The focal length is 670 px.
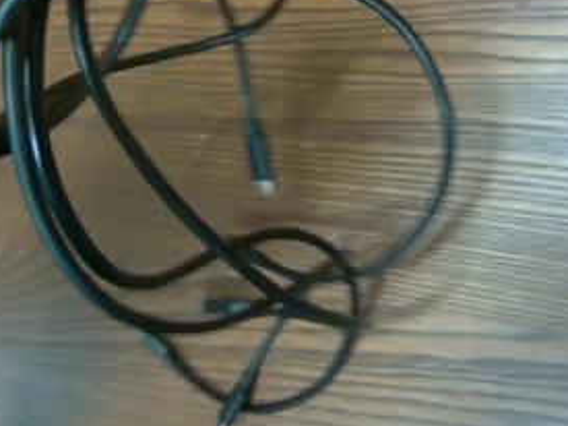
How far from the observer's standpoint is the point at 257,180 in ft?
1.23

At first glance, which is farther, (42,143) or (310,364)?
(310,364)

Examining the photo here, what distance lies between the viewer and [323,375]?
1.179 ft

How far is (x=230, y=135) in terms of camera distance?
38.1cm

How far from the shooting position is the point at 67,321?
457mm

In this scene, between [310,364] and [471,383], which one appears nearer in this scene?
[471,383]

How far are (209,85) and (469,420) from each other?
0.23 metres

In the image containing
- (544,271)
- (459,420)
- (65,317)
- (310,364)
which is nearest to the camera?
(544,271)

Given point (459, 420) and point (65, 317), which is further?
point (65, 317)

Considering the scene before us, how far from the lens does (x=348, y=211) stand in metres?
0.35

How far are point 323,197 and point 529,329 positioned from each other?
0.388ft

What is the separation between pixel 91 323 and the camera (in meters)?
0.45

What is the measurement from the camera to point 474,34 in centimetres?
31.1

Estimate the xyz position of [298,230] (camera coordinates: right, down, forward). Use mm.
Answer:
(7, 10, 362)

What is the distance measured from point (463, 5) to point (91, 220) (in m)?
0.27

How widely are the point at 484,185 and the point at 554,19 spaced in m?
0.08

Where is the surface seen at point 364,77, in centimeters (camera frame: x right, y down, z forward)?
(3.9, -6.7, 33.9)

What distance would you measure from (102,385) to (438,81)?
11.50 inches

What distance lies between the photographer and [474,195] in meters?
0.32

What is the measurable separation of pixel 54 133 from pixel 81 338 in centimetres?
14.2

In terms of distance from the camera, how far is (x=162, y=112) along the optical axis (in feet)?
1.33

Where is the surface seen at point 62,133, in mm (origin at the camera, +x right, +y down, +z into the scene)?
(-151, -54, 449)

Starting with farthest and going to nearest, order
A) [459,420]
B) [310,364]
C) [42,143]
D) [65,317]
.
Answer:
[65,317], [310,364], [459,420], [42,143]
